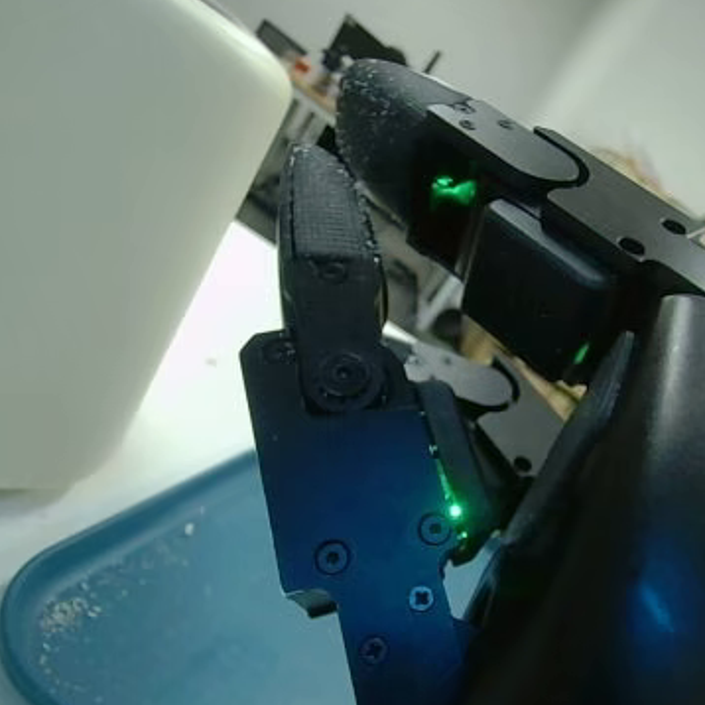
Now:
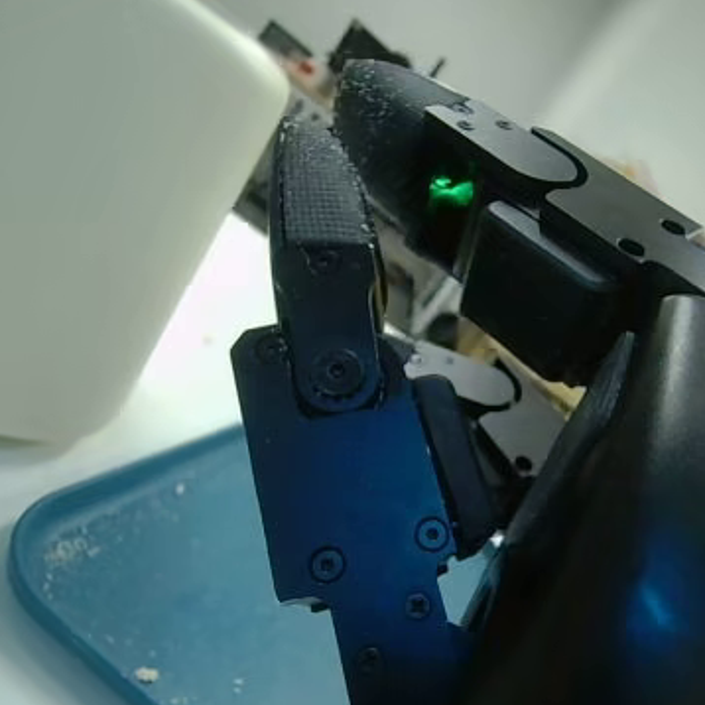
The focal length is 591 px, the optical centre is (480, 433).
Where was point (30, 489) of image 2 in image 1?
[23, 545]
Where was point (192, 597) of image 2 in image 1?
[207, 656]
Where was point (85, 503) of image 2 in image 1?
[85, 556]
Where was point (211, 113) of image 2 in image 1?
[207, 111]
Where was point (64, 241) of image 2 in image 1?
[45, 265]
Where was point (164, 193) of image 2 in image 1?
[157, 206]
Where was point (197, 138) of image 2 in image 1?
[193, 141]
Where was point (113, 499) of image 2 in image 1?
[116, 548]
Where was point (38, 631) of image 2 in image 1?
out of view
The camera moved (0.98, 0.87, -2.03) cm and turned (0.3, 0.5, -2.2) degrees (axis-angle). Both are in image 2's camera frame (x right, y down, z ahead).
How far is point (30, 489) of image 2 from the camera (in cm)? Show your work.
Same point in image 1: (23, 545)
Lens distortion: small
With the camera's turn undone = (23, 545) rotated by (-0.3, -0.5, 2.2) degrees = (10, 531)
Disparity in y = 531 − 489 = 42 px
Pixels from centre = 531 − 433 = 98 px
Depth = (focal length × move down − pixels from centre × move ahead) / disparity = (591 × 0.87 − 98 × (-2.03)) / 42 = (514.17 − (-198.94)) / 42 = 713.11 / 42 = 17.0 cm
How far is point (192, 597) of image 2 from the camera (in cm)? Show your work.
Same point in image 1: (207, 656)
Lens distortion: small
With the camera's turn undone = (207, 656) rotated by (-0.3, -0.5, 2.2) degrees = (192, 650)
Disparity in y = 650 − 597 = 53 px
Pixels from centre = 650 − 433 = 217 px
Depth = (focal length × move down − pixels from centre × move ahead) / disparity = (591 × 0.87 − 217 × (-2.03)) / 53 = (514.17 − (-440.51)) / 53 = 954.68 / 53 = 18.0 cm
